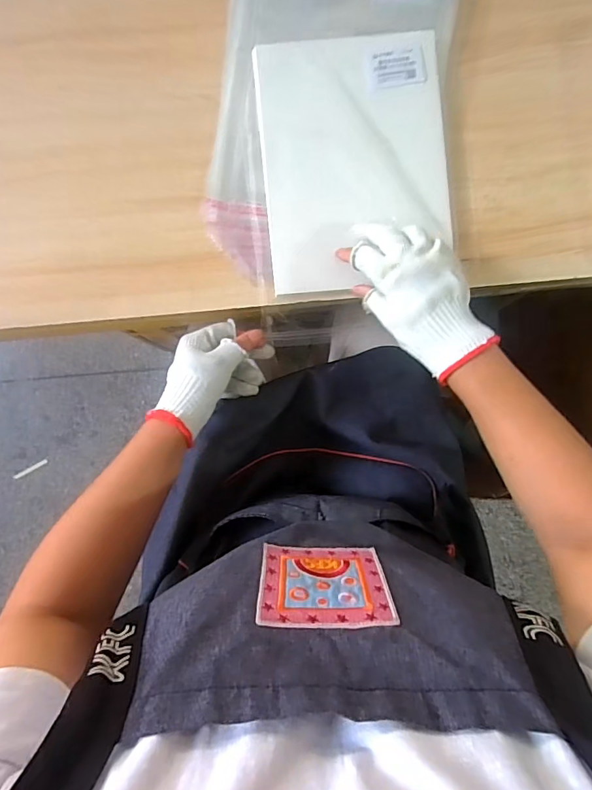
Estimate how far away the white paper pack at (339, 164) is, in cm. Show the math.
Endpoints: (325, 40), (349, 290)
Physical span ≈ 26.0 cm
Apparent span = √((349 - 325)² + (290 - 40)²) = 251 px
Focal length ≈ 450 px
Distance = focal length × physical span / apparent span = 450 × 26.0 / 251 = 46.6 cm
